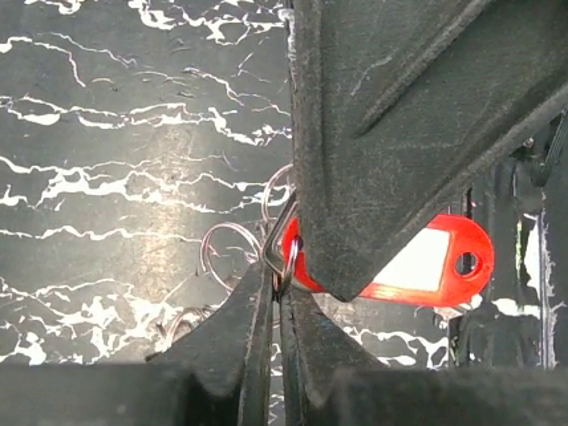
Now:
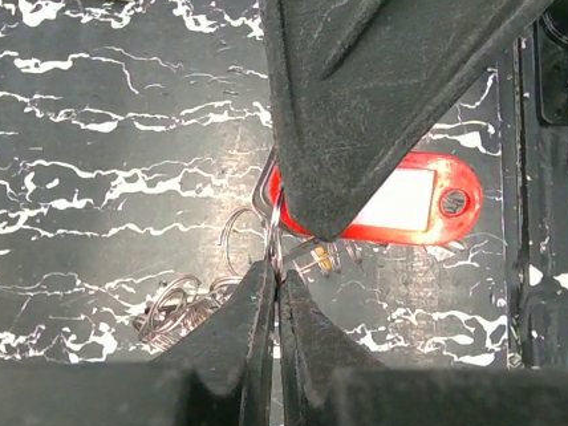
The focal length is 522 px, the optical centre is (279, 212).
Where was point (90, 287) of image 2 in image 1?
[19, 293]
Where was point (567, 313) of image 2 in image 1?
[502, 337]
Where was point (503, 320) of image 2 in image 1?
[444, 342]
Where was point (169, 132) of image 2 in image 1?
[116, 130]
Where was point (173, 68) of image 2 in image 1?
[124, 63]
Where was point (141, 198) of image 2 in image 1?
[82, 199]
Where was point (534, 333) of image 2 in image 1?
[471, 355]
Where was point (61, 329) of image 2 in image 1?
out of view
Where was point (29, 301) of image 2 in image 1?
out of view
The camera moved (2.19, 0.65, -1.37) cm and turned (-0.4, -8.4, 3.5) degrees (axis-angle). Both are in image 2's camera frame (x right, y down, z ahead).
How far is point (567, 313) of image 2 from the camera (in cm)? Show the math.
Match in image 1: (502, 337)
Lens distortion: small
Without the rotation = (502, 337) rotated by (0.4, 8.4, -3.5) degrees = (607, 326)
Shift in x = 607 - 567 = 40 px
Pixels from centre = 607 - 279 = 328 px
Depth = (focal length · move right - pixels from centre · move ahead) / shift = (522 · 2.19 - 328 · (-1.37)) / 40 = (1143.18 - (-449.36)) / 40 = 1592.54 / 40 = 39.8 cm
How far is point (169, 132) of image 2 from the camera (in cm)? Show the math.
Match in image 1: (116, 130)
Lens distortion: small
Without the rotation = (116, 130) rotated by (0.4, 8.4, -3.5) degrees = (192, 137)
Shift in x = 192 - 169 = 23 px
Pixels from centre = 192 - 279 = -87 px
Depth = (focal length · move right - pixels from centre · move ahead) / shift = (522 · 2.19 - (-87) · (-1.37)) / 23 = (1143.18 - 119.19) / 23 = 1023.99 / 23 = 44.5 cm
